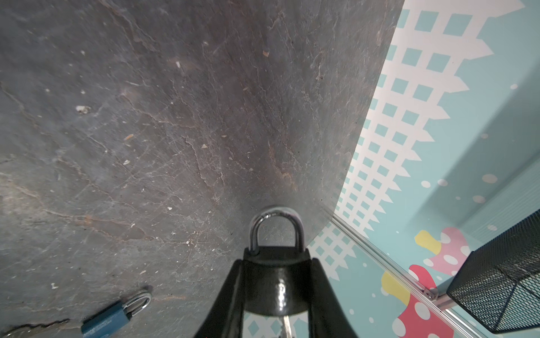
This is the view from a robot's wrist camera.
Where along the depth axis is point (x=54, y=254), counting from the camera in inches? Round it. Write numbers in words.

Six inches.

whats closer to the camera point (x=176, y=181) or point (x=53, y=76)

Point (x=53, y=76).

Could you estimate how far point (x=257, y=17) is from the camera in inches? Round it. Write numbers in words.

Seven inches.

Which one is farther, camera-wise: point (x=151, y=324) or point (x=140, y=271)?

Point (x=151, y=324).

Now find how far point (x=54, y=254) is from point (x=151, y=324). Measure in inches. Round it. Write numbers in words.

Eight inches.

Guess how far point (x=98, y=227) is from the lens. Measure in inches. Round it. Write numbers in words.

Seven inches.

